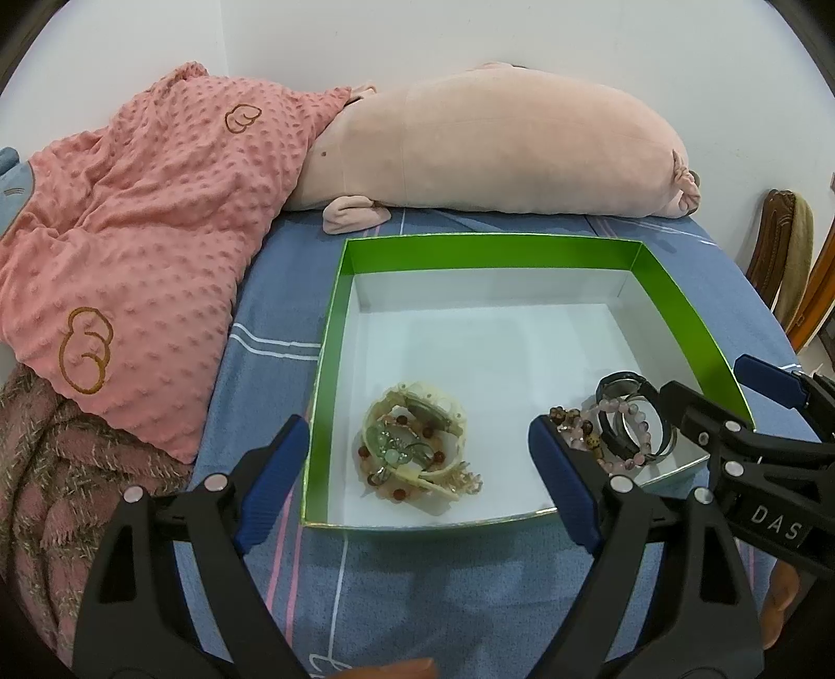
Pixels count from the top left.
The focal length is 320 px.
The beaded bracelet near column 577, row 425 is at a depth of 7.8 inches.
